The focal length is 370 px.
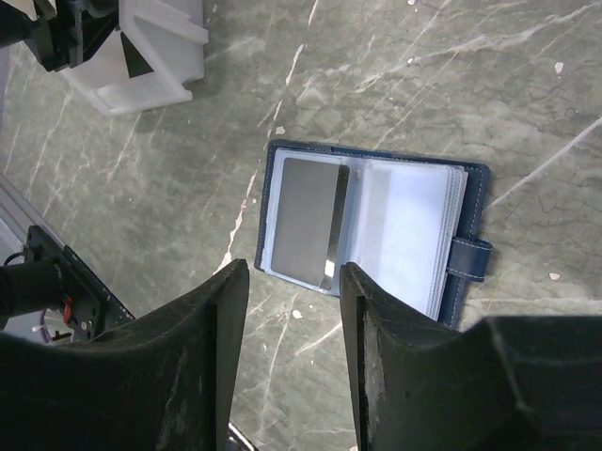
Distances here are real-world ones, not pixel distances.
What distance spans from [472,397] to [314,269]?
0.217 meters

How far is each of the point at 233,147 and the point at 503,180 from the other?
205 millimetres

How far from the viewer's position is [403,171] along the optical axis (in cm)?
22.0

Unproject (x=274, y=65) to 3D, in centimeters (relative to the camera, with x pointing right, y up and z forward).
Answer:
(-2.6, 12.1, 28.2)

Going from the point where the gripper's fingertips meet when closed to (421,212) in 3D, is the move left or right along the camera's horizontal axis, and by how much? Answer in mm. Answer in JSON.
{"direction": "right", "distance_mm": 69}

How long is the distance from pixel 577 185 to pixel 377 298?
15.1 centimetres

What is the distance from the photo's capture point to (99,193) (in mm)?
429

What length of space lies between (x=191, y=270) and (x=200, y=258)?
18 millimetres

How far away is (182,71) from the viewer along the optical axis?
0.988 feet

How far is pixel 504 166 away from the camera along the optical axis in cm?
20.3

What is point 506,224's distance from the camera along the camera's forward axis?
0.671 ft

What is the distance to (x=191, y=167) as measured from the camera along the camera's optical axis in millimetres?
340

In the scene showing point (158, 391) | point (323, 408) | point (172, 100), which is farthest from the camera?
point (172, 100)

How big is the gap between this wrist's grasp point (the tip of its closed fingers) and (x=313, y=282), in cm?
11.3

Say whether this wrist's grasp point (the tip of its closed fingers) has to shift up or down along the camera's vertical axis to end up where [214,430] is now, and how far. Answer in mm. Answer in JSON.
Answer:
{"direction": "down", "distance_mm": 43}

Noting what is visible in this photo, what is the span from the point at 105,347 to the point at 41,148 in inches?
22.05

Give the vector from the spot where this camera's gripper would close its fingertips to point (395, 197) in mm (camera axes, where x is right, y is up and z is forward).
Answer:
(56, 32, 75)

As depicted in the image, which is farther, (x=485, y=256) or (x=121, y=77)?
(x=121, y=77)

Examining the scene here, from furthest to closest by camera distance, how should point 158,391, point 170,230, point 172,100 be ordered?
point 170,230, point 172,100, point 158,391

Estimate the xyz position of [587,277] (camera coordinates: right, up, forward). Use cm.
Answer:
(14.2, -2.8, 18.6)

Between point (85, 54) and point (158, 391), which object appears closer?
point (158, 391)

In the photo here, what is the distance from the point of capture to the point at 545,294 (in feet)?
0.645

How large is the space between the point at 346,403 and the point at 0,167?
645mm

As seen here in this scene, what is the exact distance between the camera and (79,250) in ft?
1.522

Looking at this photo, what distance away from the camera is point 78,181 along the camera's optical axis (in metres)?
0.454

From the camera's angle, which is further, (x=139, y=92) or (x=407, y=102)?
(x=139, y=92)

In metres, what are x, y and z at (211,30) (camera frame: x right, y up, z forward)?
(-0.083, 0.165, 0.315)
